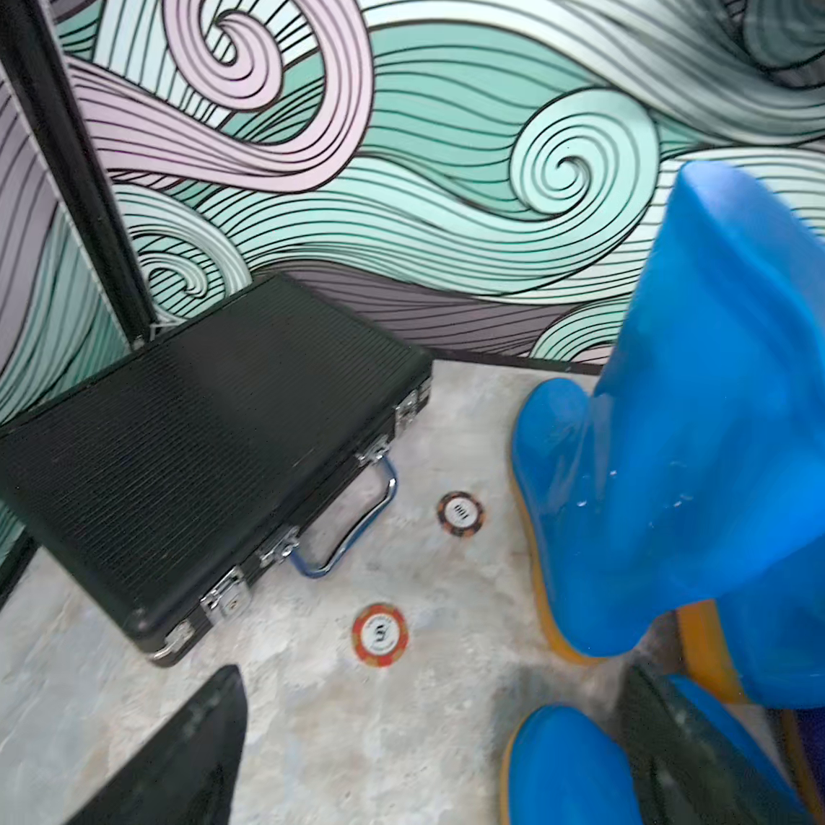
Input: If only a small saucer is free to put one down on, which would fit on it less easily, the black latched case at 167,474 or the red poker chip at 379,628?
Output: the black latched case
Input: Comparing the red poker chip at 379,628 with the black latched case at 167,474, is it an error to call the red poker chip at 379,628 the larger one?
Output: yes
